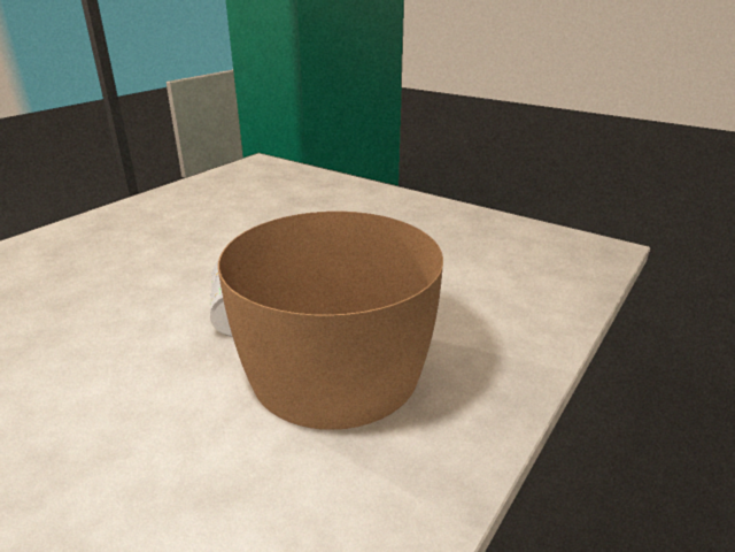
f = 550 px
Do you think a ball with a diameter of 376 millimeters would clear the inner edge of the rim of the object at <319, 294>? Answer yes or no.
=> No
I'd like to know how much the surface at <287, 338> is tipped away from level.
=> 88°
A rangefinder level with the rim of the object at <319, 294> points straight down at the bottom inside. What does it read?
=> 157 millimeters
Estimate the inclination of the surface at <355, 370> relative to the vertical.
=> 6°
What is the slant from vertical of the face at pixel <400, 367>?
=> 7°
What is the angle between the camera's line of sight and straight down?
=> 61°
